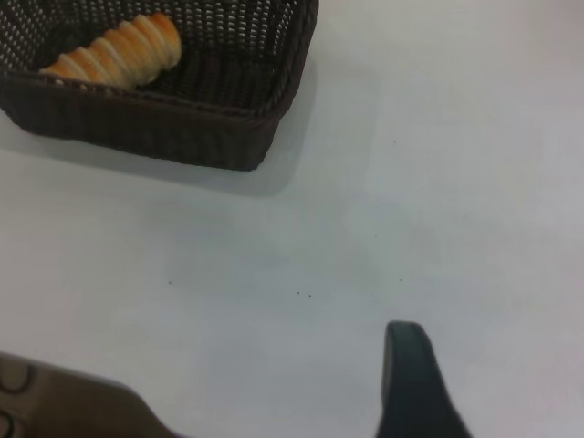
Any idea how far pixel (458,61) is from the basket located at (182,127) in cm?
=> 32.8 centimetres
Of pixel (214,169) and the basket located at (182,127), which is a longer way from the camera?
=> Pixel (214,169)
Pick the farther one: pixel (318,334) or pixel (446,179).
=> Pixel (446,179)
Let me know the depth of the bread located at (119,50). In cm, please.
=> 51.7 centimetres
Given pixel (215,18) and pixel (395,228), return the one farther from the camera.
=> Pixel (215,18)
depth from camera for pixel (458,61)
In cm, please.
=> 61.0 centimetres
